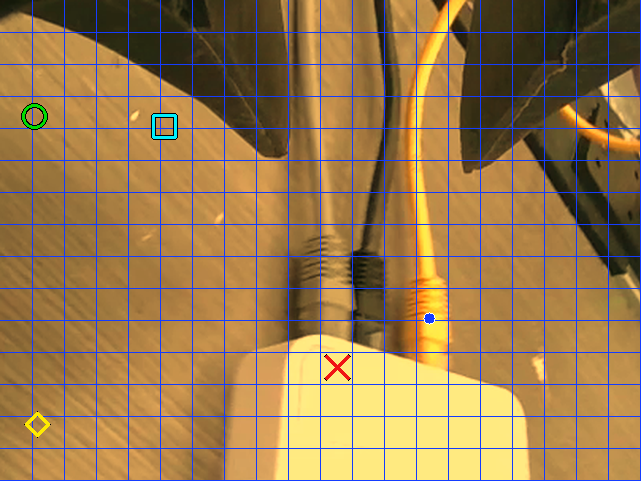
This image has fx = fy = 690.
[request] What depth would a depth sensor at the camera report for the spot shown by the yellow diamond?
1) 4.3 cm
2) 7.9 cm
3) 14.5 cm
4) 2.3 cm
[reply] 3
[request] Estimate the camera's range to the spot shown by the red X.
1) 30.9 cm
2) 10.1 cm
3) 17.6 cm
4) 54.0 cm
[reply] 3
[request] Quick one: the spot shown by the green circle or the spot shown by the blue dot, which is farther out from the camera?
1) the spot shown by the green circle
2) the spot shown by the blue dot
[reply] 2
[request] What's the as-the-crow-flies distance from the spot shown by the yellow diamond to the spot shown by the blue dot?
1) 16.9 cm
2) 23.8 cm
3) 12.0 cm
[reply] 3
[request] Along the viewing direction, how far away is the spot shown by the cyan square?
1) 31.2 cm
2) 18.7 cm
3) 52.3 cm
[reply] 2
